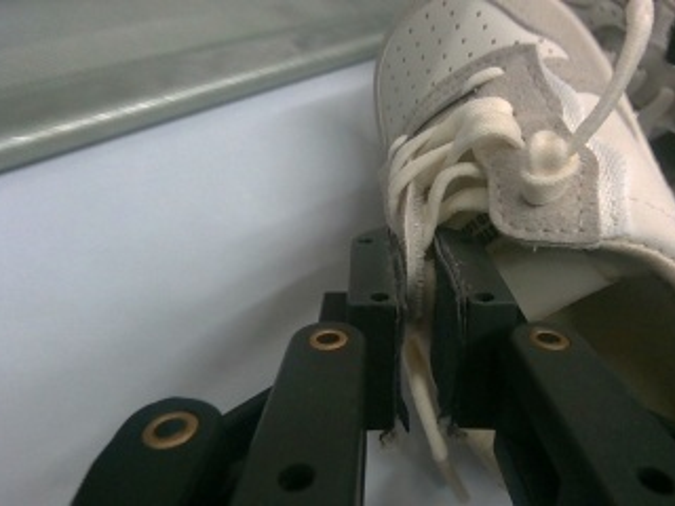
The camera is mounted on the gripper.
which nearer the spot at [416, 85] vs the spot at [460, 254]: The spot at [460, 254].
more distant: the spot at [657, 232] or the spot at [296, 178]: The spot at [296, 178].
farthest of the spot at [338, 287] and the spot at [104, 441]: The spot at [338, 287].
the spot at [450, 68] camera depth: 4 inches.
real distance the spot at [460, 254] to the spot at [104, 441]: 4 inches.
